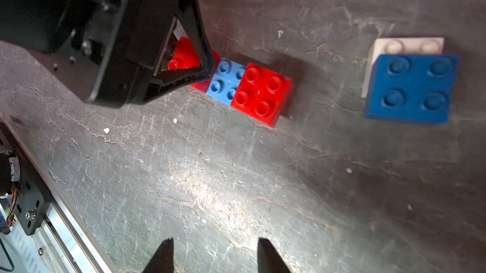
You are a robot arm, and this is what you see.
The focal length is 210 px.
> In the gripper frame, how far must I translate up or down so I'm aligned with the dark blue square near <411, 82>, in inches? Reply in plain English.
In the end effector's frame, the vertical correction needed to align with the dark blue square near <411, 82> is 2.4 in up.
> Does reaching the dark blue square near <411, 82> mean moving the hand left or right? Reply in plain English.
The lateral correction needed for the dark blue square near <411, 82> is to the right.
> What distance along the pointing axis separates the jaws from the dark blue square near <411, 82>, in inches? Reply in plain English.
The axial distance from the jaws to the dark blue square near <411, 82> is 1.9 in.
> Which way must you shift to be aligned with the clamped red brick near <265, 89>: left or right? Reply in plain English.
From the hand's current position, the clamped red brick near <265, 89> is to the right.
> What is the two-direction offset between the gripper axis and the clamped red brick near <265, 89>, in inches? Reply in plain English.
To line the gripper up with the clamped red brick near <265, 89> in its own frame, it should move 1.4 in to the right and 1.9 in up.
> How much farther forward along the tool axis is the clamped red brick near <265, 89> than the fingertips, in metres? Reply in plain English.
To be level with the clamped red brick near <265, 89>, the gripper must still advance 0.079 m.
